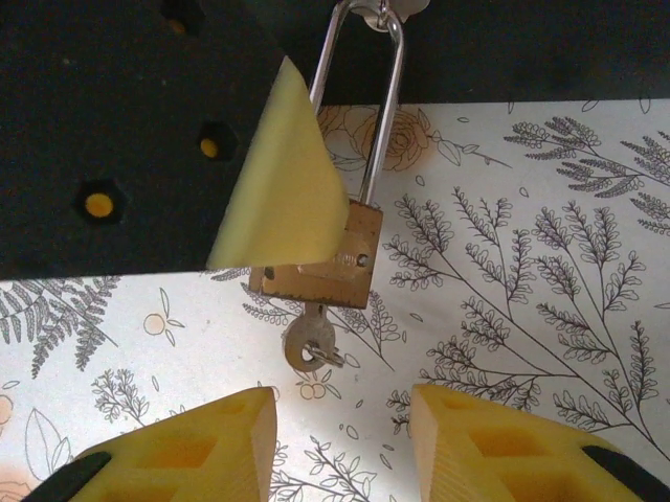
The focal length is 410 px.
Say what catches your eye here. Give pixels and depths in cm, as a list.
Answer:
- tiny yellowish-metal key [310,339]: 10.0 cm
- small brass-coloured padlock [325,260]: 9.0 cm

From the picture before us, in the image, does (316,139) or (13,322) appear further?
(13,322)

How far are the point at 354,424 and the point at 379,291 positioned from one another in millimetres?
46

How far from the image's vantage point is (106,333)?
0.155 metres

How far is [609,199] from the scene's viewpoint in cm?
14.5

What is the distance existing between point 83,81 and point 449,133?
0.134 m

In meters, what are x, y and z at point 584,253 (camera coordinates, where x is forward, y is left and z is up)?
(0.142, -0.086, -0.001)

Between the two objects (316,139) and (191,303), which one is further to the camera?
(191,303)

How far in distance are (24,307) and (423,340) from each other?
6.14 inches

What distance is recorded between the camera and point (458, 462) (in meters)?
0.060

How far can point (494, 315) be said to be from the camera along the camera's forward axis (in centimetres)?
14.1

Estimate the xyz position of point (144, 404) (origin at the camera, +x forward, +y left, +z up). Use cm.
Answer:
(14.8, 7.0, -5.6)

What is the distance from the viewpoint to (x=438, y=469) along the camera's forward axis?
0.072 metres

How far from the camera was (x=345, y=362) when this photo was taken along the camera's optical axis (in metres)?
0.143

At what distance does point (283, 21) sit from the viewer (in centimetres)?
12.5

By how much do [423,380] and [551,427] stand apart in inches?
2.82

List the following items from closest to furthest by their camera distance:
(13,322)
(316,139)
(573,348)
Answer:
(316,139)
(573,348)
(13,322)

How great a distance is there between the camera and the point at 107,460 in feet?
0.204
